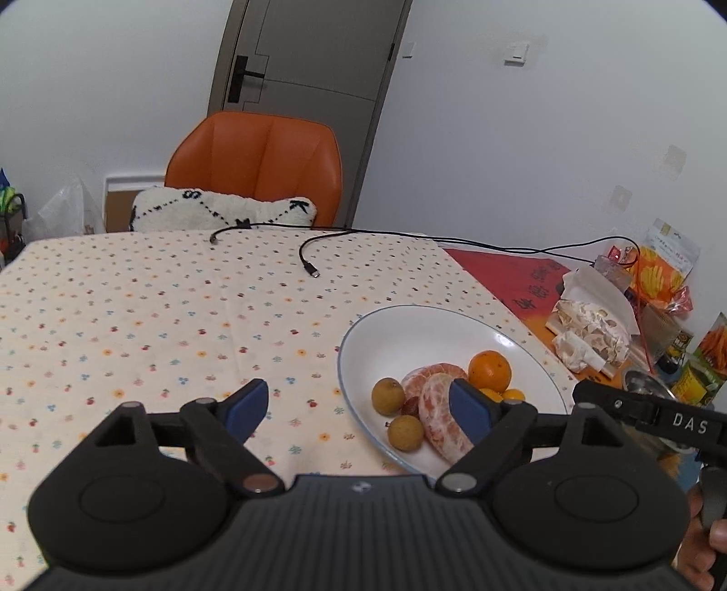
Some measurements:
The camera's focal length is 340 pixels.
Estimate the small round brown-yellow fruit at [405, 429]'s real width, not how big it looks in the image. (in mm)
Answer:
Approximately 25 mm
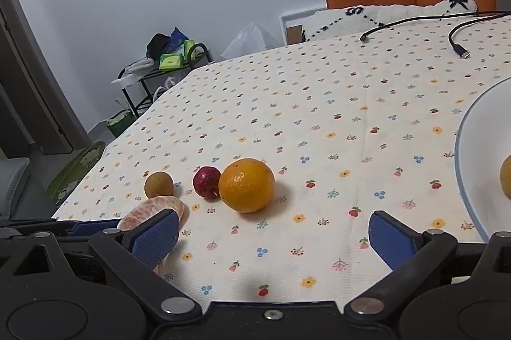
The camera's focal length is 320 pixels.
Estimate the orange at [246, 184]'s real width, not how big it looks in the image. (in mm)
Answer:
Approximately 38 mm
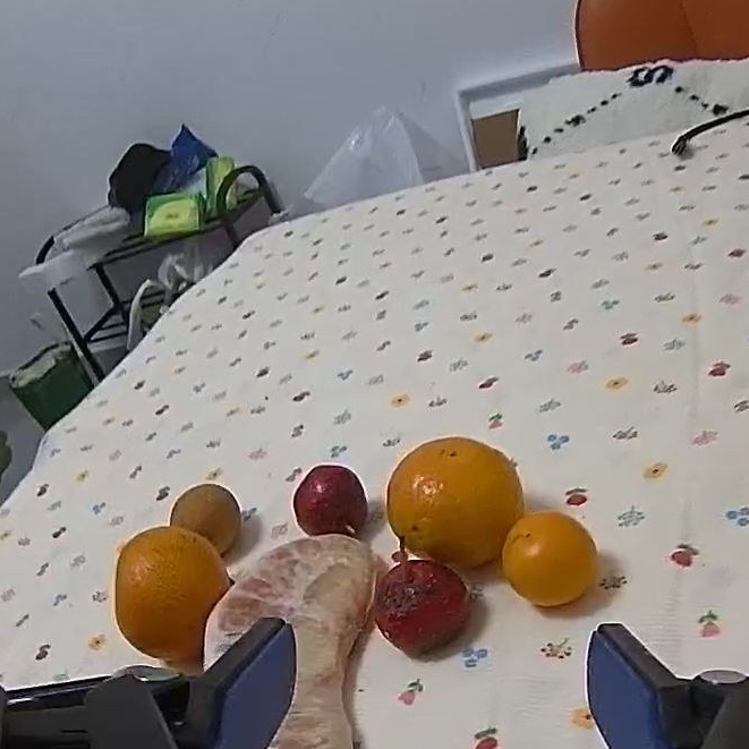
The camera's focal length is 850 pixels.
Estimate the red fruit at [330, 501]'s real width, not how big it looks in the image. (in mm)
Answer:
Approximately 24 mm
